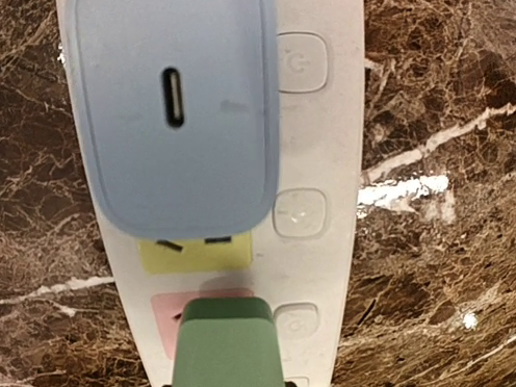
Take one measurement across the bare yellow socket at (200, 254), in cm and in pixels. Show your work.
True size ≈ 3.4 cm
Endpoints: (141, 259), (252, 250)
Apparent size = √((252 − 141)² + (259 − 250)²) = 111 px
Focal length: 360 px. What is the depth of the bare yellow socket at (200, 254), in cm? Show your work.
Distance from the camera = focal length × true size / apparent size = 360 × 3.4 / 111 = 11.0 cm
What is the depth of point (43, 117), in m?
0.115
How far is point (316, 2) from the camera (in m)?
0.074
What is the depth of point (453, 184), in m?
0.128
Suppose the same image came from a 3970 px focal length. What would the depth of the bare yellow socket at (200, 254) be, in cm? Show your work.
Distance from the camera = focal length × true size / apparent size = 3970 × 3.4 / 111 = 121.6 cm
